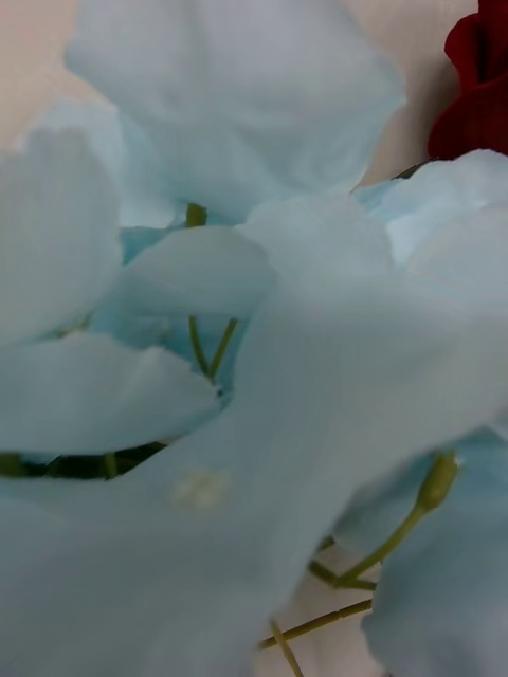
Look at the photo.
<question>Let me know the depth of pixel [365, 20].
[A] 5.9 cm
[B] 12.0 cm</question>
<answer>B</answer>
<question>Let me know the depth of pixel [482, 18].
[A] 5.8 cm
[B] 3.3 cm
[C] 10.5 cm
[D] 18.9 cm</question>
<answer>C</answer>
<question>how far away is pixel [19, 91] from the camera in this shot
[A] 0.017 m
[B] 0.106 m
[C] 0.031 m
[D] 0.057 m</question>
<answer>B</answer>
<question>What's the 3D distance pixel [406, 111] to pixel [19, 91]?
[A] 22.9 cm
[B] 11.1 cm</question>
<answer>B</answer>
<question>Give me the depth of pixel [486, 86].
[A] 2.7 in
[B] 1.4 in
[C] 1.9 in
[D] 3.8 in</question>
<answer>D</answer>
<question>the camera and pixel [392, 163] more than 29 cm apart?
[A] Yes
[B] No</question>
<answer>B</answer>
